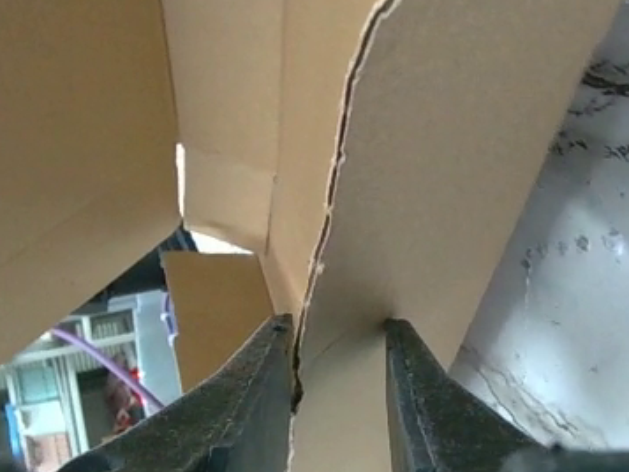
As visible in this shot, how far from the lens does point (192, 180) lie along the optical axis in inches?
14.03

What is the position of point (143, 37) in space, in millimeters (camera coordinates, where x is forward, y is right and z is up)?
(285, -69, 80)

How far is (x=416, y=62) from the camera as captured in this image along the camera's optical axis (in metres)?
0.107

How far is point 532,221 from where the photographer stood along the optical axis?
0.630 ft

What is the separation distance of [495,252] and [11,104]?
0.189 meters

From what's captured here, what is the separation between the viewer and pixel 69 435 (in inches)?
118.32

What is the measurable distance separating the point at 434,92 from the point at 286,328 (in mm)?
55

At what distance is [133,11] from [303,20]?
0.068 metres

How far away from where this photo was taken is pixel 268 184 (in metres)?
0.351

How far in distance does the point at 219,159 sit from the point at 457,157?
8.76 inches

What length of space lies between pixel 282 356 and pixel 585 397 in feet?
0.335

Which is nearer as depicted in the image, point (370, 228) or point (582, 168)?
point (370, 228)

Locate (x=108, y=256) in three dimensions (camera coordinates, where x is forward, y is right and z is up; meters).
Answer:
(0.360, -0.104, -0.010)

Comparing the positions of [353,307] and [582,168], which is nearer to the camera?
[353,307]

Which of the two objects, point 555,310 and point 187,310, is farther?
point 187,310

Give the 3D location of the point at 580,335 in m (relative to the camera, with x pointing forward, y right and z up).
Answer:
(0.181, 0.072, -0.027)

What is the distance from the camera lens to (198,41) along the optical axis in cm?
29.0

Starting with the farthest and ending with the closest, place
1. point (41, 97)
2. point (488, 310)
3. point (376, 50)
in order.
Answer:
1. point (41, 97)
2. point (488, 310)
3. point (376, 50)

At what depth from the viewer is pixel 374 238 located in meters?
0.132

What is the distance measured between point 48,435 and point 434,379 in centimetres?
321.5

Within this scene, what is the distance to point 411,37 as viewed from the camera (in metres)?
0.102

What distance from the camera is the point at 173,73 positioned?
30.7cm

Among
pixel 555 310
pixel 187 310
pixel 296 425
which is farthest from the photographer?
pixel 187 310
